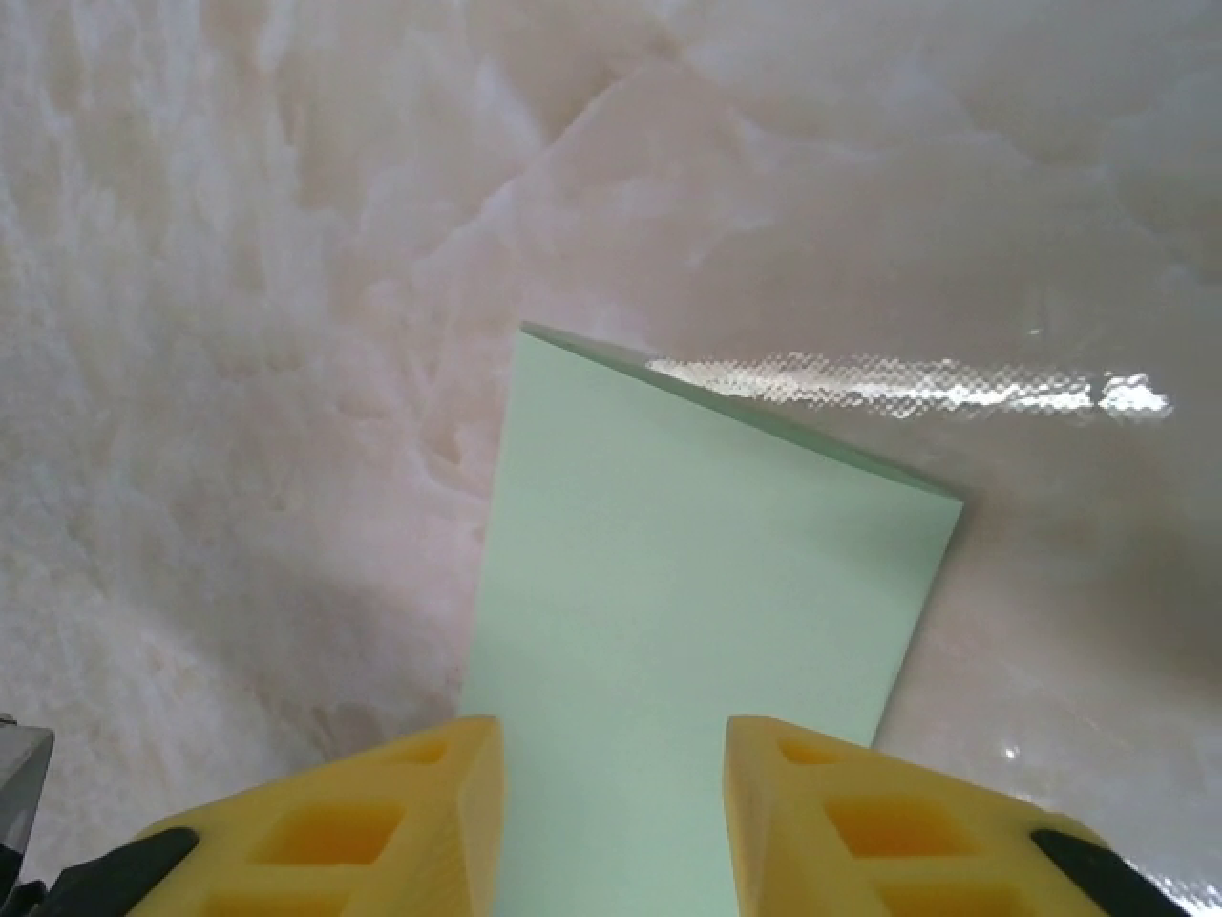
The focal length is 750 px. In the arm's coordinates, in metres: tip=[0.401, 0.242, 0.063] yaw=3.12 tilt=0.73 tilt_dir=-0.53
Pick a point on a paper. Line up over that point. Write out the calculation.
Paper: at (694, 564)
Spot straight below the gripper: (788, 639)
Error right in the image ≈ -0.019 m
Error up in the image ≈ 0.011 m
Image right, in the arm's axes = (cos(yaw), sin(yaw)) = (cos(3.12), sin(3.12)) = (-1.000, 0.022)
Image up, in the arm's axes = (-sin(yaw), cos(yaw)) = (-0.022, -1.000)
Move = error right * image right + error up * image up = -0.019 * (-1.000, 0.022) + 0.011 * (-0.022, -1.000) = (0.019, -0.011) m
Target = tip + move = (0.401, 0.242) + (0.019, -0.011) = (0.420, 0.231) m
Length of the move = sqrt(0.019^2 + (-0.011)^2) = 0.022 m
Lined up already (within 0.02 m)? 0.022 >= 0.02, so no
